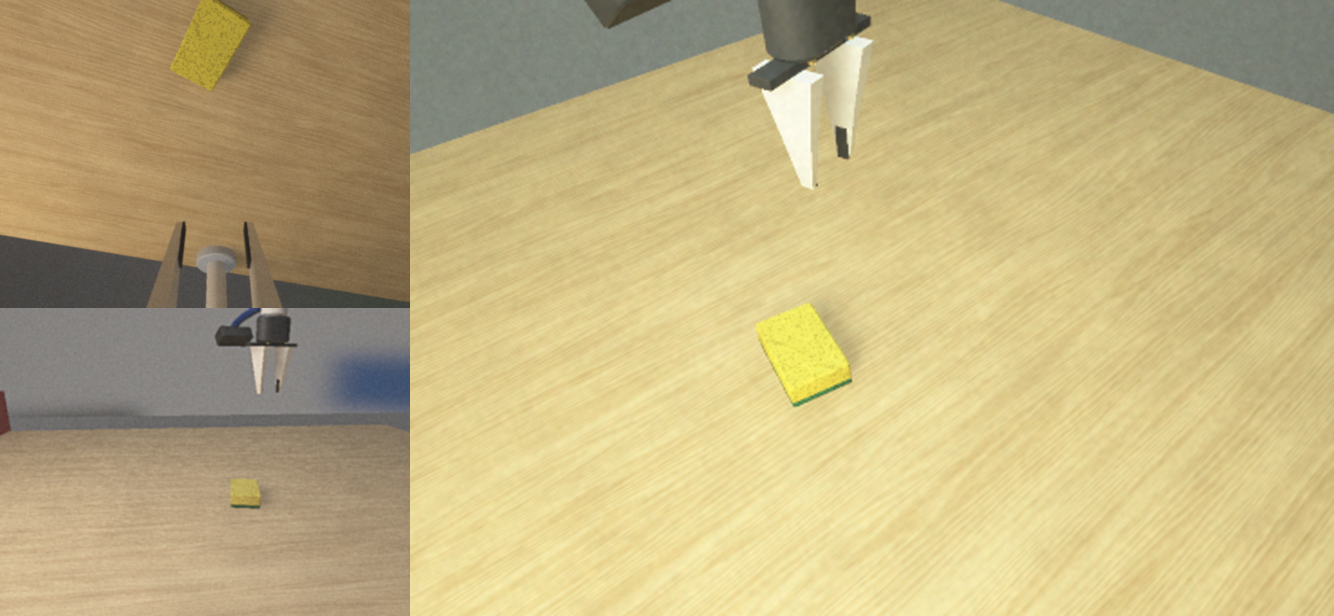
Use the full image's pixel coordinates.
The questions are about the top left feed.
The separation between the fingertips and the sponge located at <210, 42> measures 193 mm.
